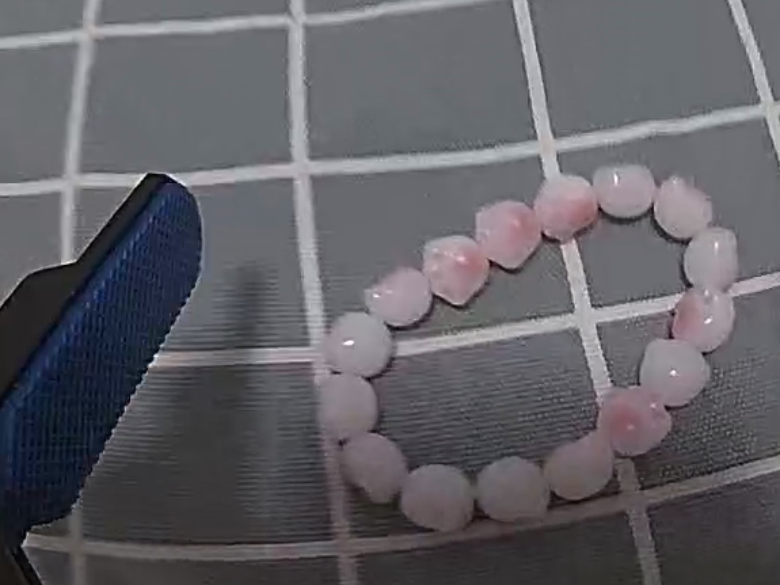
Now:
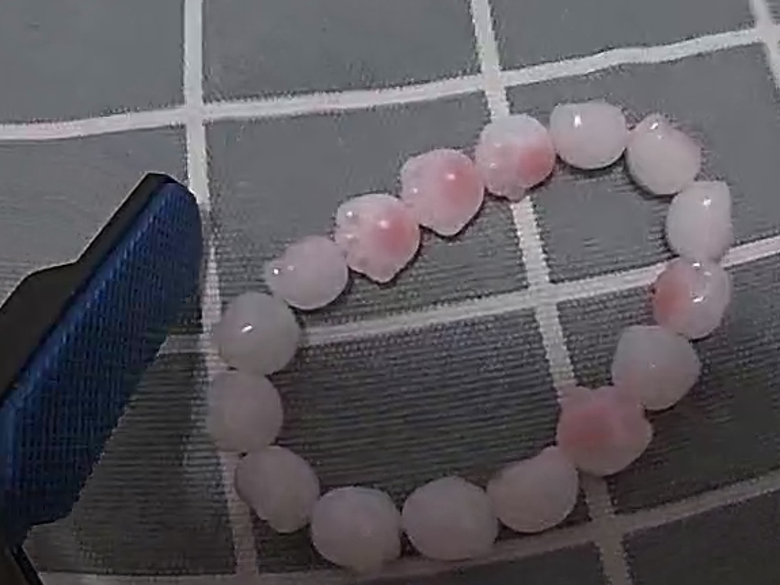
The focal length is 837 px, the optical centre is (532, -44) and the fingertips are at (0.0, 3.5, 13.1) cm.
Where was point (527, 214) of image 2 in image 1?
[574, 253]
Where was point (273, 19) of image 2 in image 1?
[364, 91]
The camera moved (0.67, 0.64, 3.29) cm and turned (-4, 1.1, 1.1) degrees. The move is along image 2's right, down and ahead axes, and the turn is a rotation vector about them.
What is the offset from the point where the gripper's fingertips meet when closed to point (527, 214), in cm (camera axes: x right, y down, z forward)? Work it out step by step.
In image 1: (574, 253)
Lens distortion: small
Corrected for the turn = (574, 253) rotated by (4, -1.1, -1.1) degrees = (562, 188)
Parallax in x = 562 - 527 = 35 px
Pixels from centre = 562 - 532 = 30 px
Depth = (focal length · move right - pixels from centre · move ahead) / parallax = (837 · 0.67 - 30 · 3.29) / 35 = (560.79 - 98.7) / 35 = 462.09 / 35 = 13.2 cm
Right of the camera = (x - centre x) · depth / focal length = (527 - 532) · 13.2 / 837 = -0.1 cm
Down from the camera = (y - centre y) · depth / focal length = (214 - (-44)) · 13.2 / 837 = 4.1 cm
From the fingertips = (right, down, depth) - fingertips = (-0.1, 4.1, 13.2) - (0.0, 3.5, 13.1) = (-0.1, 0.6, 0.1) cm
Would closing now pinch that exact spot? yes
